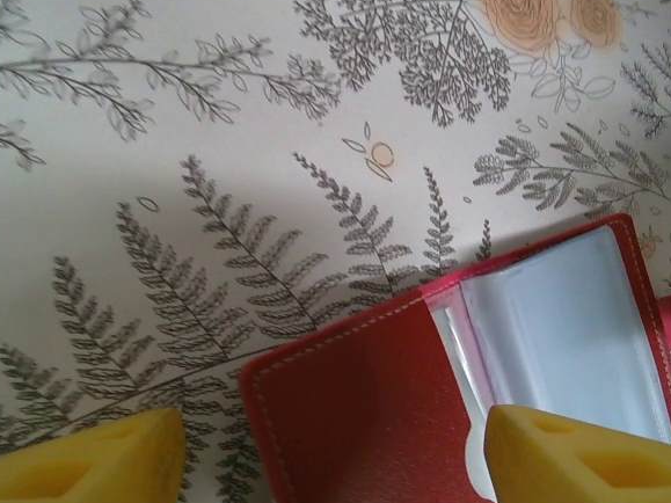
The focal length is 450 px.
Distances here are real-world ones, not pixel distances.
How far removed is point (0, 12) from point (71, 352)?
0.251 feet

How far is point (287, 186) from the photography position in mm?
123

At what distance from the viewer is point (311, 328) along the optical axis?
4.78 inches

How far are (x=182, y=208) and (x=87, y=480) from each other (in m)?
0.065

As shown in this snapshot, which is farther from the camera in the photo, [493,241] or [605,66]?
[605,66]

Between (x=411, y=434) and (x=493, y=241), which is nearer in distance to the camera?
(x=411, y=434)

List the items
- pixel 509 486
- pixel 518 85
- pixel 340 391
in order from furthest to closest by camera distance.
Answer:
pixel 518 85 → pixel 340 391 → pixel 509 486

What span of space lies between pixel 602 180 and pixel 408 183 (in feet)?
0.302

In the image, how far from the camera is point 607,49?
189 mm

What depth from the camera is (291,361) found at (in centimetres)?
10.7

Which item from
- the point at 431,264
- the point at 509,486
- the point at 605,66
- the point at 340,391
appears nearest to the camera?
the point at 509,486

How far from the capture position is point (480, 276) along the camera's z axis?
5.62 inches

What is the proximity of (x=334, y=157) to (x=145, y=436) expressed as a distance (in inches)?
3.39

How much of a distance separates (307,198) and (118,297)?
5.4 centimetres

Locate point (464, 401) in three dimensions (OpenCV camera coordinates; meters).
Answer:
(0.037, 0.043, 0.129)

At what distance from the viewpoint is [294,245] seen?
0.122 m

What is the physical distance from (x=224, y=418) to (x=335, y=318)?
39 mm

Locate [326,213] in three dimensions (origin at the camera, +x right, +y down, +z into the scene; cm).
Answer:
(-0.3, -1.1, 12.7)

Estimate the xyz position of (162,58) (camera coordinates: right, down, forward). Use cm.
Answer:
(-4.3, -4.8, 11.2)

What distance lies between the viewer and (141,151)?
0.354ft

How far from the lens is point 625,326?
16.7cm

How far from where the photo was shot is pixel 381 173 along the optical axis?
136mm

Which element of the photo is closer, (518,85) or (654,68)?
(518,85)
